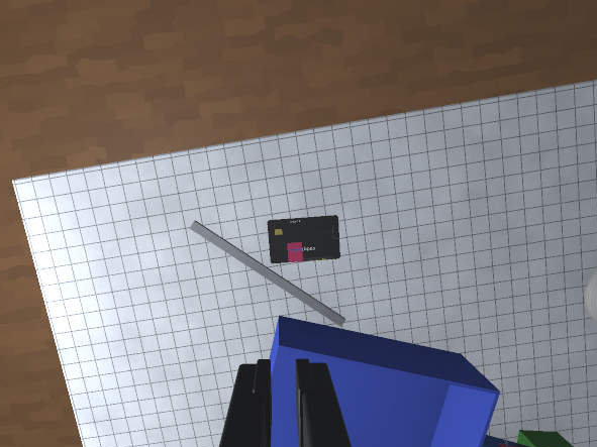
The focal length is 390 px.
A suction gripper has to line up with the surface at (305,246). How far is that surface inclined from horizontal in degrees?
~0°
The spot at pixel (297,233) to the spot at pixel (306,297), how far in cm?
~8 centimeters
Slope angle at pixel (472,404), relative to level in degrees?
~90°
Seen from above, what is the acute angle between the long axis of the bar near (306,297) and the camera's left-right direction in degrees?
~34°
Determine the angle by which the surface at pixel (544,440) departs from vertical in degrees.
~0°
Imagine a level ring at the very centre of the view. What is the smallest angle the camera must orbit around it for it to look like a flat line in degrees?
~83°
